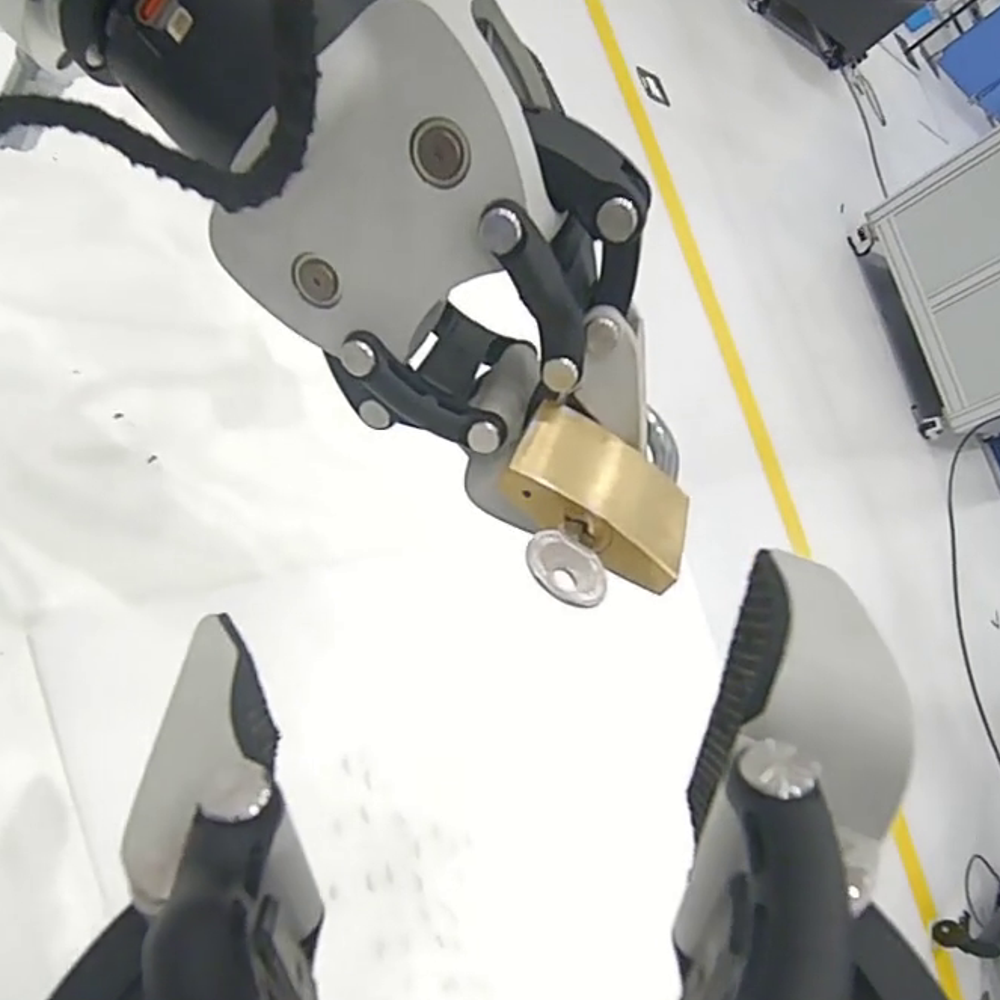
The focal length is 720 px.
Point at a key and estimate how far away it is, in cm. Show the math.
Position in the image: (567, 564)
Endpoints: (537, 532), (597, 604)
Size in the image = sqrt((597 - 537)**2 + (604 - 532)**2) = 94 px
True size ~ 2.0 cm
Distance = focal length * true size / size in the image = 720 * 2.0 / 94 = 15.3 cm
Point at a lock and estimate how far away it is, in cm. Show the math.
Position in the image: (599, 493)
Endpoints: (516, 444), (684, 543)
Size in the image = sqrt((684 - 516)**2 + (543 - 444)**2) = 195 px
True size ~ 4.4 cm
Distance = focal length * true size / size in the image = 720 * 4.4 / 195 = 16.2 cm
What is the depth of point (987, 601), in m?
2.815
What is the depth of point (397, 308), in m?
0.153
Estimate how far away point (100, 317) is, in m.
0.324
